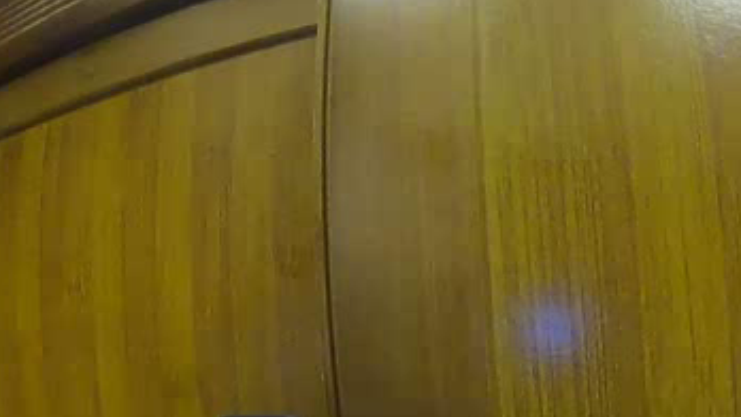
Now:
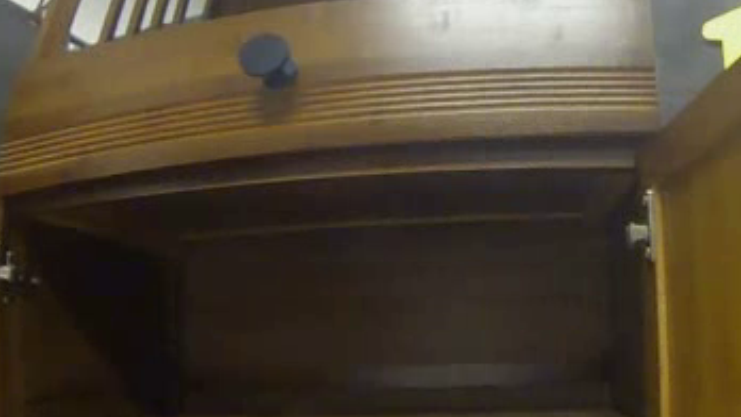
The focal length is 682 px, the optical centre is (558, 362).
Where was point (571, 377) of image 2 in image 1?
out of view
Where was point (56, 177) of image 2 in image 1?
[55, 31]
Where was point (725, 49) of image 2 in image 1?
out of view
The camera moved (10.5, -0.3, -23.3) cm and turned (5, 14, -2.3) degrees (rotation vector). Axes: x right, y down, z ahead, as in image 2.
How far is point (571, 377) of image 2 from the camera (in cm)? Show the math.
Same point in image 1: out of view, so can't triangulate
Depth ~ 73.6 cm
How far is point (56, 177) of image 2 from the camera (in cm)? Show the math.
Same point in image 1: (55, 31)
Lens distortion: too large to triangulate
Depth ~ 40.1 cm
